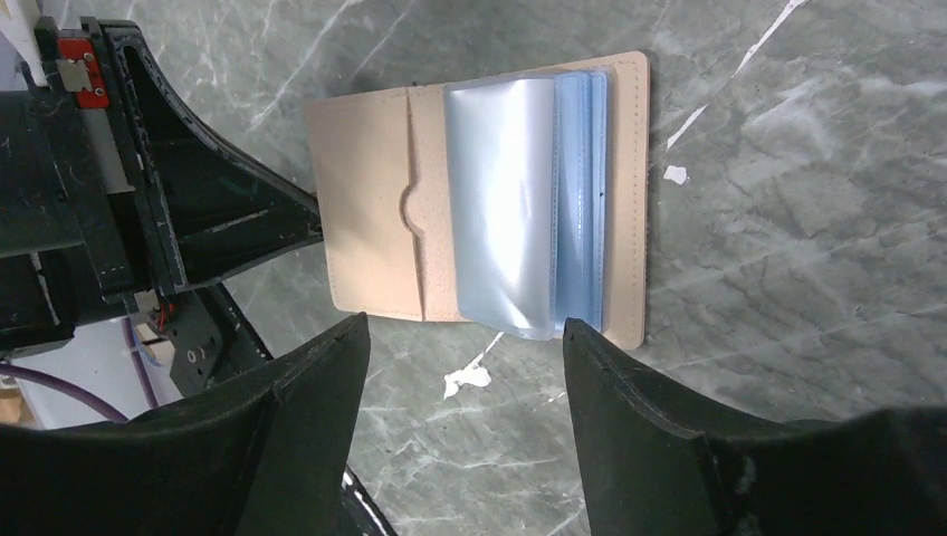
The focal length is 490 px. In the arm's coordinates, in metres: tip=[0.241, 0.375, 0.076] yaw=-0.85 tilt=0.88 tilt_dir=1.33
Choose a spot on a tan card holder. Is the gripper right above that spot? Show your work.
Tan card holder: at (376, 131)
Going straight down, the gripper lands at: (533, 297)
Gap right in the image ≈ -0.080 m
Gap up in the image ≈ 0.065 m
Image right, in the arm's axes = (cos(yaw), sin(yaw)) = (cos(-0.85), sin(-0.85)) = (0.660, -0.751)
Image up, in the arm's axes = (-sin(yaw), cos(yaw)) = (0.751, 0.660)
Move = gap right × image right + gap up × image up = -0.080 × (0.660, -0.751) + 0.065 × (0.751, 0.660) = (-0.004, 0.103) m
Goal = tip + move = (0.241, 0.375) + (-0.004, 0.103) = (0.237, 0.478) m
Distance to move = √((-0.004)² + 0.103²) = 0.103 m
Lined up (within 0.02 m)? 0.103 ≥ 0.02, so no
